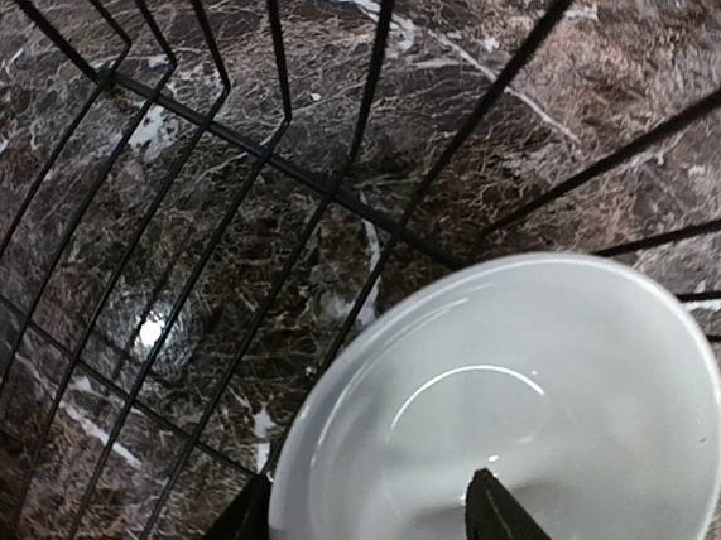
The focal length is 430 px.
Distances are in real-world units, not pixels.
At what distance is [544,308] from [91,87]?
204 millimetres

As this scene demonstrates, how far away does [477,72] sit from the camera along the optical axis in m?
0.179

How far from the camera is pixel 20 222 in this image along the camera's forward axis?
15.4cm

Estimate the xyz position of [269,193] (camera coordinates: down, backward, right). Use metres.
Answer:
(-0.030, -0.165, -0.035)

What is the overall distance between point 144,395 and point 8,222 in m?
0.105

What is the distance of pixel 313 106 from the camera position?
0.170 meters

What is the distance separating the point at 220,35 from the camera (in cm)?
17.0

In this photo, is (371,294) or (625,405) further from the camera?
(371,294)

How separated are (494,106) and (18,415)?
0.257m

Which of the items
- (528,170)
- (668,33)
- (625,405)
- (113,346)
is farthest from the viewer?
(668,33)

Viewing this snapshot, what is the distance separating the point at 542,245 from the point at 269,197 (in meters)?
0.115

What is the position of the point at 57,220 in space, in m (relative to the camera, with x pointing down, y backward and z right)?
(-0.021, -0.156, -0.132)

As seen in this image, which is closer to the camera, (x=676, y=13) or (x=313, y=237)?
(x=313, y=237)

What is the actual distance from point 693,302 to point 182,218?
24.7 centimetres

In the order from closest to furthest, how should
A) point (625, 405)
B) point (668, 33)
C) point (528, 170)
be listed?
point (625, 405) → point (528, 170) → point (668, 33)

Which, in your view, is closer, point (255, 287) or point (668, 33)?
point (255, 287)

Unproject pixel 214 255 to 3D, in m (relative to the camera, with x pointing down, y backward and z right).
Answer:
(-0.006, -0.161, -0.057)

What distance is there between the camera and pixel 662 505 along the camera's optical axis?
83 millimetres

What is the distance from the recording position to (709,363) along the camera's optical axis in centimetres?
7.7

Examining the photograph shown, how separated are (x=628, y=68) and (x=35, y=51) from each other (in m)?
0.318

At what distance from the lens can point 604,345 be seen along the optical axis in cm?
9.4

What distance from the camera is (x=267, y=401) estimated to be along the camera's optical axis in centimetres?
15.8

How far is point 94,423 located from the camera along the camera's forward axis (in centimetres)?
15.0
